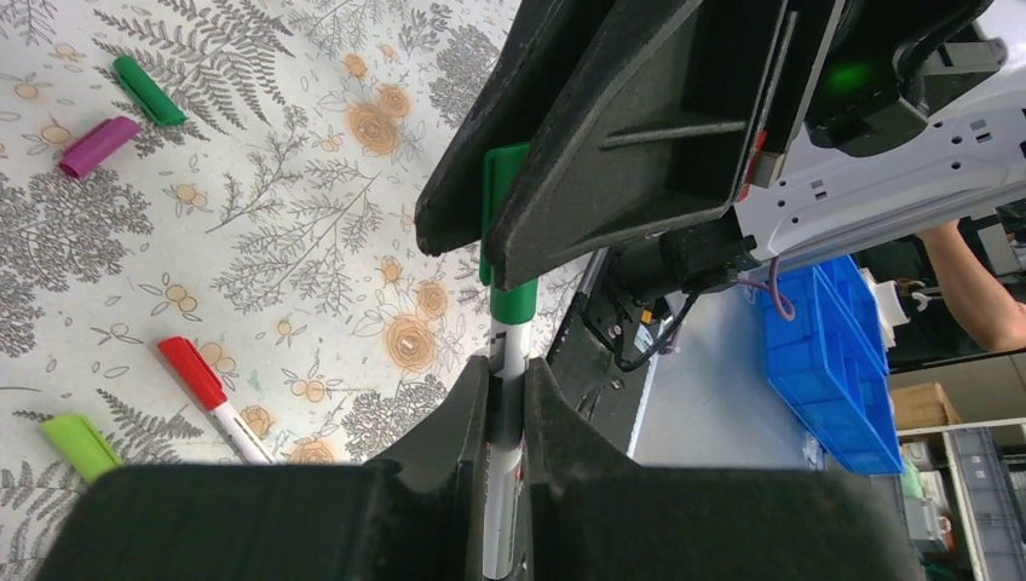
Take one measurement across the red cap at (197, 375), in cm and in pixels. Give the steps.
True size ≈ 4.1 cm
Edges: (170, 338), (218, 404)
Apparent size = sqrt((218 - 170)^2 + (404 - 338)^2) = 82 px
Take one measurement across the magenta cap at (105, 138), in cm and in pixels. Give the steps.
True size ≈ 4.2 cm
Edges: (65, 171), (129, 119)
Apparent size = sqrt((129 - 65)^2 + (171 - 119)^2) = 82 px
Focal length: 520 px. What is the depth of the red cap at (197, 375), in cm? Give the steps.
Distance from the camera = focal length * true size / apparent size = 520 * 4.1 / 82 = 26.0 cm
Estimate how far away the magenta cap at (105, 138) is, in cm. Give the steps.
Distance from the camera = focal length * true size / apparent size = 520 * 4.2 / 82 = 26.6 cm
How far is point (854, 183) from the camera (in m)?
0.417
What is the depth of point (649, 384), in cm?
55.9
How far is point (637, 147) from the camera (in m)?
0.120
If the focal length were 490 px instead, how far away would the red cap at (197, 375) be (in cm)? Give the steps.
Distance from the camera = focal length * true size / apparent size = 490 * 4.1 / 82 = 24.5 cm
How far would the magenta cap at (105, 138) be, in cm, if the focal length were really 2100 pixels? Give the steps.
Distance from the camera = focal length * true size / apparent size = 2100 * 4.2 / 82 = 107.6 cm
